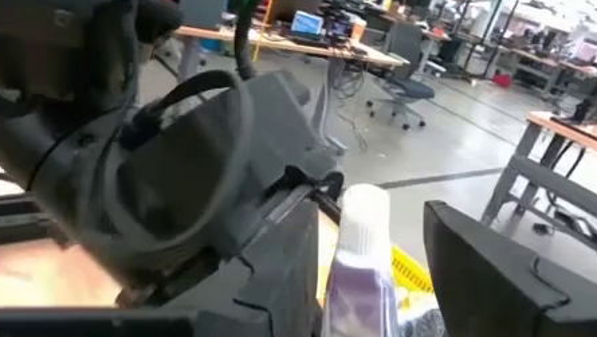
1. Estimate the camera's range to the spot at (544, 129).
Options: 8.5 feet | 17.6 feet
8.5 feet
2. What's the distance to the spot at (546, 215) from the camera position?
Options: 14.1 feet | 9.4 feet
9.4 feet
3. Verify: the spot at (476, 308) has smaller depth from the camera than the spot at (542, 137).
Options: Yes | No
Yes
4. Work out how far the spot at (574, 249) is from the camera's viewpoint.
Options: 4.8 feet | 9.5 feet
9.5 feet
